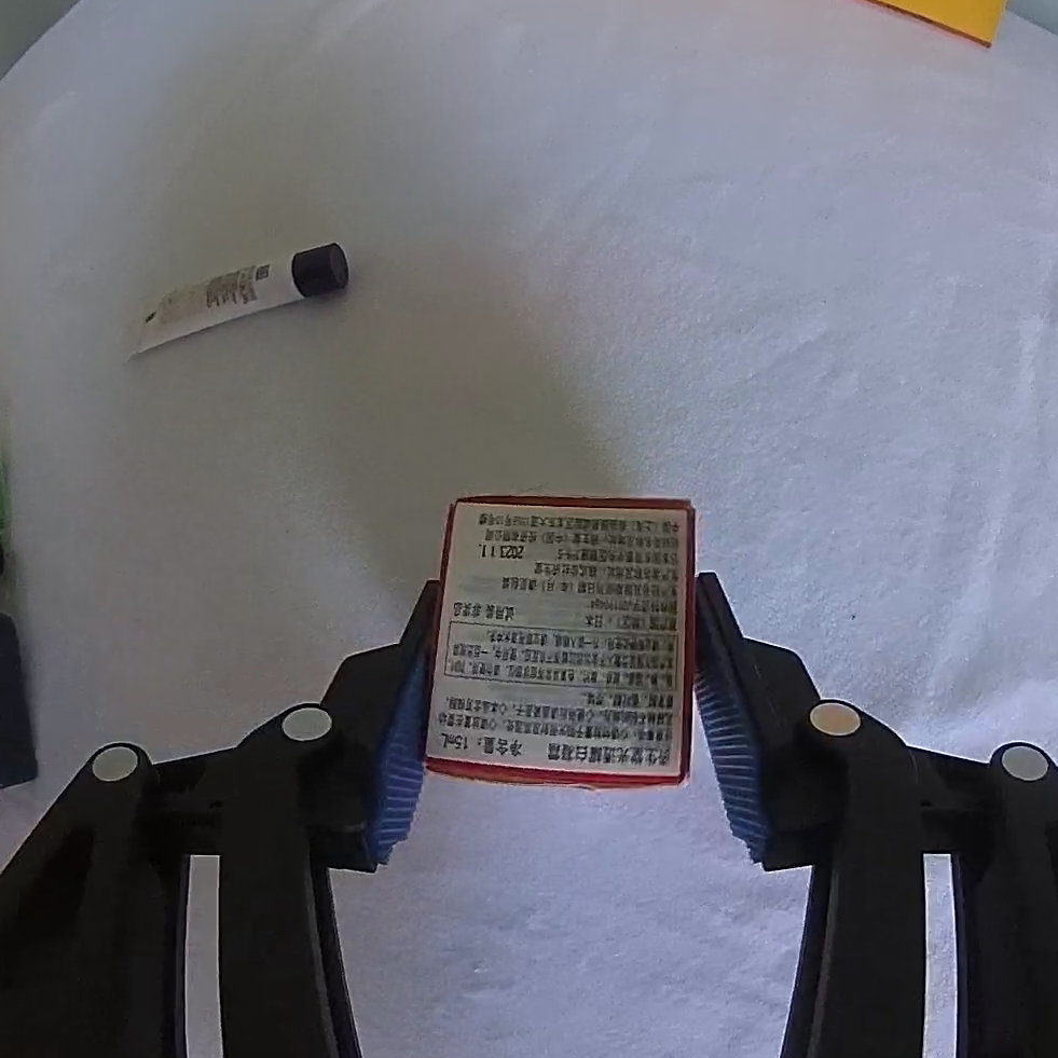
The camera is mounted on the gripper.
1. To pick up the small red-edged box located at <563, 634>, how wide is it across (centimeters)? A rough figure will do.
Close to 4 centimeters.
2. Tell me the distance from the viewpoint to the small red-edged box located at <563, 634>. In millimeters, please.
The depth is 96 millimeters.
